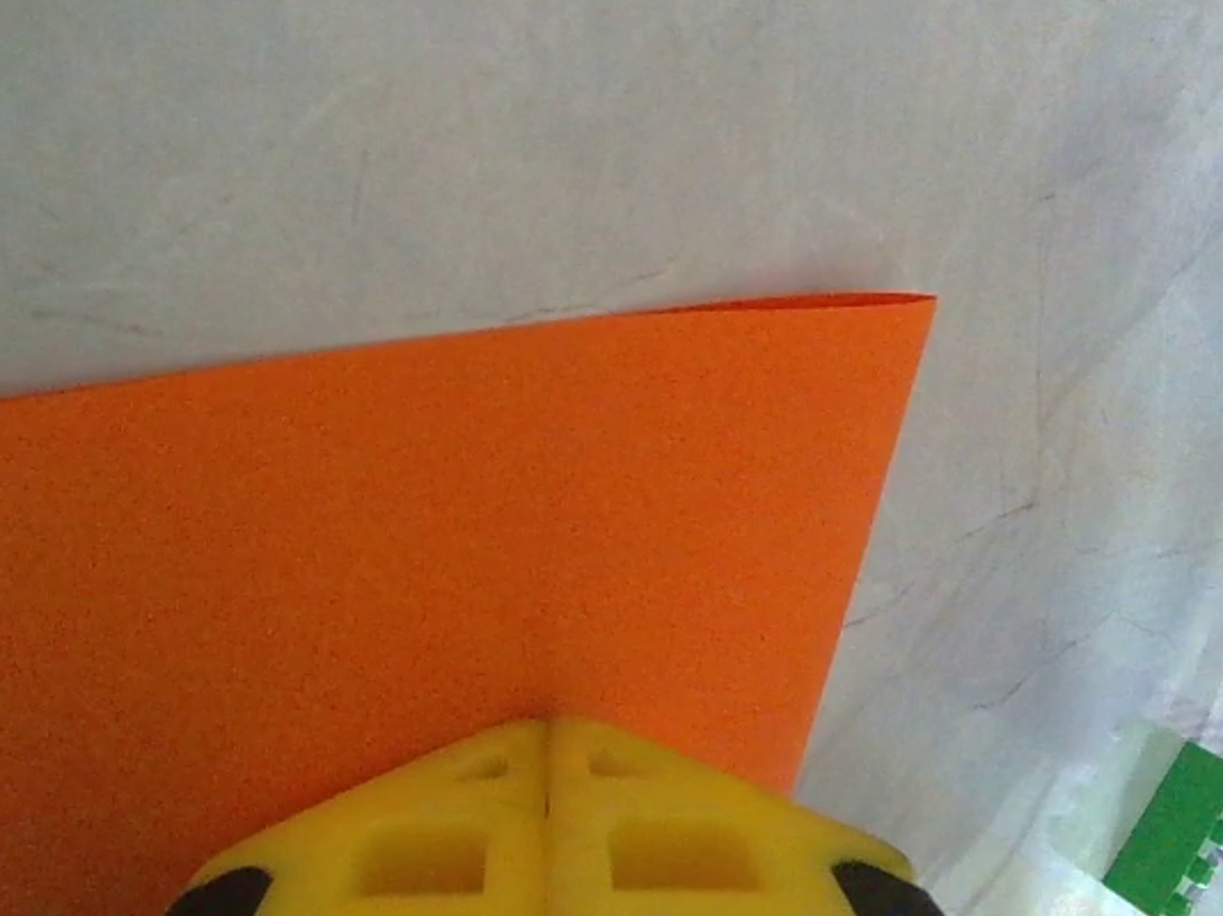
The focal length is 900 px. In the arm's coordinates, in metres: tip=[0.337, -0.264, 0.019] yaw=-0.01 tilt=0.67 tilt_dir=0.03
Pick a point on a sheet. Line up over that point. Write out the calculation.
Sheet: pixel (344, 585)
Spot straight below the gripper: (534, 759)
Error right in the image ≈ -0.019 m
Error up in the image ≈ 0.031 m
Image right, in the arm's axes = (cos(yaw), sin(yaw)) = (cos(-0.01), sin(-0.01)) = (1.000, -0.010)
Image up, in the arm's axes = (-sin(yaw), cos(yaw)) = (0.010, 1.000)
Move = error right × image right + error up × image up = -0.019 × (1.000, -0.010) + 0.031 × (0.010, 1.000) = (-0.019, 0.031) m
Goal = tip + move = (0.337, -0.264) + (-0.019, 0.031) = (0.318, -0.233) m
Distance to move = √((-0.019)² + 0.031²) = 0.036 m
Lined up to begin with (within 0.02 m)? 0.036 ≥ 0.02, so no
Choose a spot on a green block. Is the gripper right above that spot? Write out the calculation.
Green block: pixel (1178, 834)
Spot straight below the gripper: (534, 759)
Error right in the image ≈ 0.286 m
Error up in the image ≈ -0.203 m
Image right, in the arm's axes = (cos(yaw), sin(yaw)) = (cos(-0.01), sin(-0.01)) = (1.000, -0.010)
Image up, in the arm's axes = (-sin(yaw), cos(yaw)) = (0.010, 1.000)
Move = error right × image right + error up × image up = 0.286 × (1.000, -0.010) + (-0.203) × (0.010, 1.000) = (0.284, -0.206) m
Goal = tip + move = (0.337, -0.264) + (0.284, -0.206) = (0.621, -0.470) m
Distance to move = √(0.284² + (-0.206)²) = 0.351 m
Lined up (within 0.02 m)? 0.351 ≥ 0.02, so no
